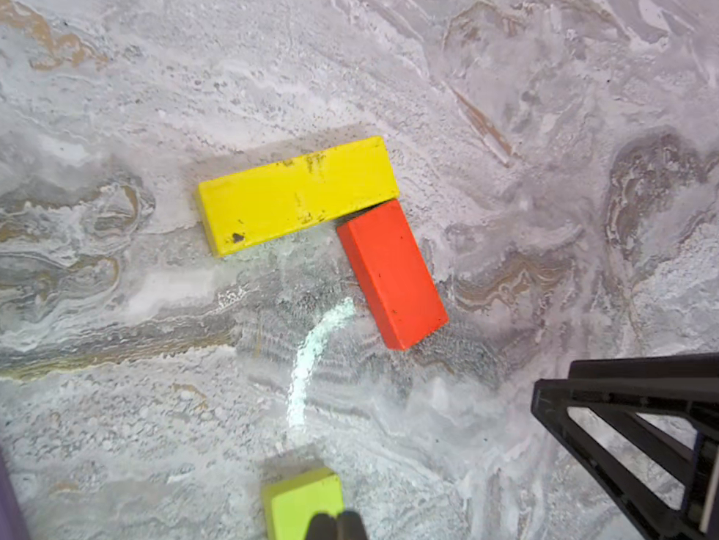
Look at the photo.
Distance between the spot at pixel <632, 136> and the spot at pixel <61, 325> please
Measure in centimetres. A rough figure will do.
About 35 centimetres, straight-line.

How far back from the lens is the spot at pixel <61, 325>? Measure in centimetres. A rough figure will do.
It's roughly 18 centimetres from the lens.

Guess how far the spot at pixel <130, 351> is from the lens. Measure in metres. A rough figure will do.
The camera is 0.19 metres from the spot at pixel <130, 351>.

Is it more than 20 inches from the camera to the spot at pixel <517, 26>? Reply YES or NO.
NO

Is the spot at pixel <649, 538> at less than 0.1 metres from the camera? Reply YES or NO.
NO

